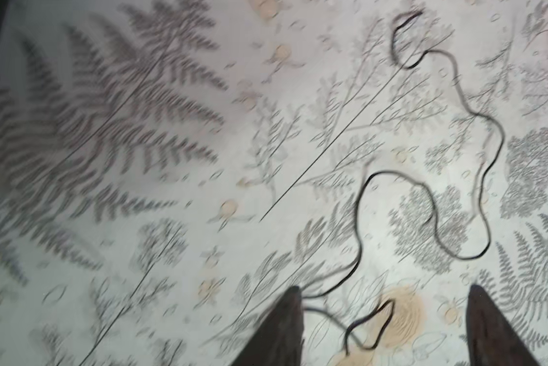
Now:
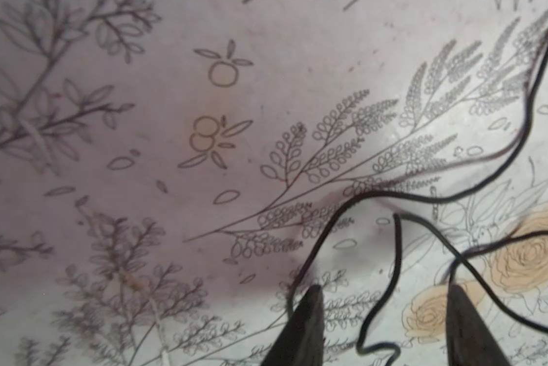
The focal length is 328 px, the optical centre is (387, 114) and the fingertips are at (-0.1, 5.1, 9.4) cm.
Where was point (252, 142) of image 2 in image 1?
[226, 287]
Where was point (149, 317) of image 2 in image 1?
out of view
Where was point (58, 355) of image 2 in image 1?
out of view
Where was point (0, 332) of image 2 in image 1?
out of view
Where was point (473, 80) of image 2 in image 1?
[325, 233]
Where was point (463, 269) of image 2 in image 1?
[351, 338]
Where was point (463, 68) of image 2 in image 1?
[319, 229]
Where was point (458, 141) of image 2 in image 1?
[327, 263]
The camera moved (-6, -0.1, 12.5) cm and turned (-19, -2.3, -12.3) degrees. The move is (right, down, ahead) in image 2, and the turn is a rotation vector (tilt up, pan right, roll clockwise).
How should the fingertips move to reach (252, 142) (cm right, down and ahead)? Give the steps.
In image 1: (226, 287)
Lens distortion: small, but non-square pixels can throw off triangulation
Depth ≈ 8.2 cm
Right of the camera = (x - centre x) × depth / focal length = (252 - 387) × 8.2 / 328 = -3.4 cm
Down from the camera = (y - centre y) × depth / focal length = (142 - 114) × 8.2 / 328 = 0.7 cm
From the fingertips = (right, down, depth) - fingertips = (-3.4, 0.7, 8.2) - (-0.1, 5.1, 9.4) = (-3.3, -4.4, -1.2) cm
Between the fingers? no
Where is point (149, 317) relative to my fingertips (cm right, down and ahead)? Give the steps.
In image 1: out of view, so can't triangulate
Depth ≈ 9.2 cm
Right of the camera ≈ -6.7 cm
Down from the camera ≈ 5.3 cm
From the fingertips = (right, down, depth) - fingertips = (-6.7, 5.3, 9.2) - (-0.1, 5.1, 9.4) = (-6.6, 0.2, -0.2) cm
Between the fingers? no
